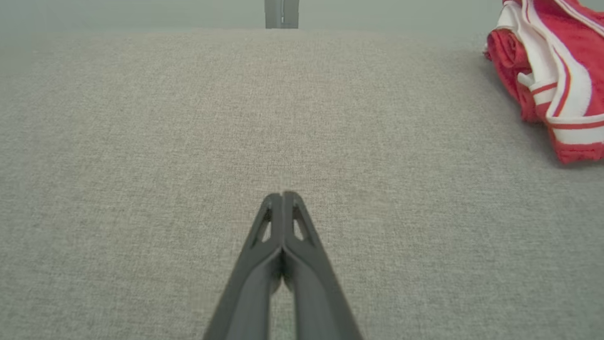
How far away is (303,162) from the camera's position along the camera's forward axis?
0.678 feet

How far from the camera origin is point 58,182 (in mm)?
183

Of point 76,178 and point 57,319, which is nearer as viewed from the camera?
point 57,319

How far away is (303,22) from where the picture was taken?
0.70 m

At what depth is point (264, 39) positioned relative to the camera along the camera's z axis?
1.176ft

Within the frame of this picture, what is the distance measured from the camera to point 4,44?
0.35 meters

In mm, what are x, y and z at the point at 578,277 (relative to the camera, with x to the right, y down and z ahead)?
(142, 55, 167)

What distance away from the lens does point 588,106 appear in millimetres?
216

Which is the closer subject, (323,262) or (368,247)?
(323,262)

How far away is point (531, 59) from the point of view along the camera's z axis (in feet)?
0.81

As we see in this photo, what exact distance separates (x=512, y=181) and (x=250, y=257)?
19.8 centimetres

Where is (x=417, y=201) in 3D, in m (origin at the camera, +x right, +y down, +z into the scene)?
(0.068, 0.019, 0.191)

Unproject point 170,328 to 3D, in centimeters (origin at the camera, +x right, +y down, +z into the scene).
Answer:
(-6.1, 7.4, 13.7)

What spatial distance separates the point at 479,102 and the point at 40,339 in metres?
0.34

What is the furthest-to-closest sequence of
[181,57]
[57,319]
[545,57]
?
[181,57]
[545,57]
[57,319]

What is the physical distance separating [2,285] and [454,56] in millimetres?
415

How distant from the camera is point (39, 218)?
166 mm

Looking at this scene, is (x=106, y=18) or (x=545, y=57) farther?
(x=106, y=18)

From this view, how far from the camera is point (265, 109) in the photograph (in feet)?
0.80

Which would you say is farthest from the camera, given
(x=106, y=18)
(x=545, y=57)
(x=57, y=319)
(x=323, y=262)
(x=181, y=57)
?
(x=106, y=18)

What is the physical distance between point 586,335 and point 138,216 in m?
0.23

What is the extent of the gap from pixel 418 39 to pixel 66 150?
0.38 metres

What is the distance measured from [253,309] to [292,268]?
1.5 cm
